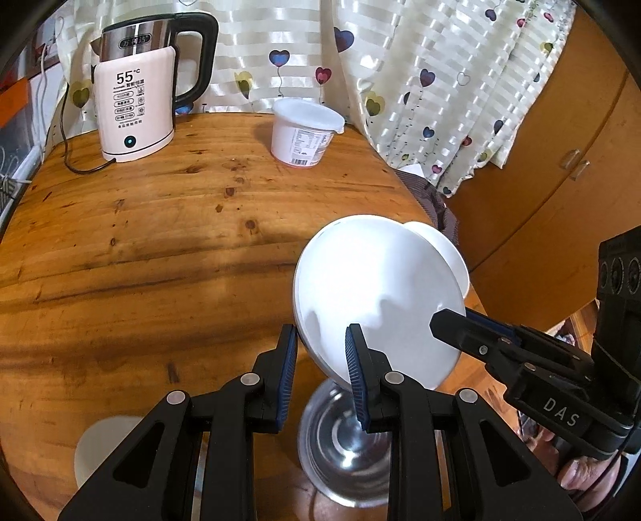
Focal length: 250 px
the steel bowl at 344,441 vs the surface at 129,227 farther:
surface at 129,227
depth of the white deep plate at 380,296 (centimetres):
17.2
the round wooden table at 160,248 depth from viewpoint (centimetres):
22.8
z offset the surface at 317,224 from the surface at 386,305 (centimetres):
14.5
the surface at 262,467 camera depth (centimetres):
15.0
the surface at 230,333 vs the surface at 419,132 closest:
surface at 230,333
true distance the surface at 262,467 to the round wooden table at 160,248 (centimetres):
23.7
Euclidean the surface at 129,227–the white deep plate at 380,296 (centimetres):
28.3
